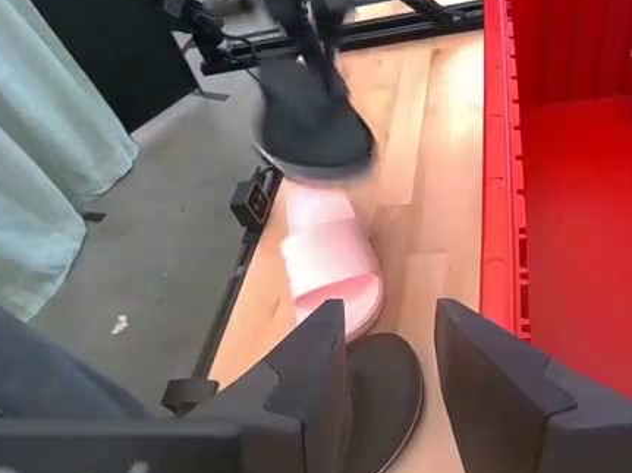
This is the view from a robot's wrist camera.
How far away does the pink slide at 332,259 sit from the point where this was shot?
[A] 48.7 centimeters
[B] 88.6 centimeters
A
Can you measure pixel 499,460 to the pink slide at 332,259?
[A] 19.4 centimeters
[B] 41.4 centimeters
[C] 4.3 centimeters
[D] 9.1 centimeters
B
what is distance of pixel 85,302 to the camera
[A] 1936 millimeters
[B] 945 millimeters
A
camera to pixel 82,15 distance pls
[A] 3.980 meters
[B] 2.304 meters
B
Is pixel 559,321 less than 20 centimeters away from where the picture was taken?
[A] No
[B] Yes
A
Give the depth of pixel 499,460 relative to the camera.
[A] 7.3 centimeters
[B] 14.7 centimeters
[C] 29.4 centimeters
A
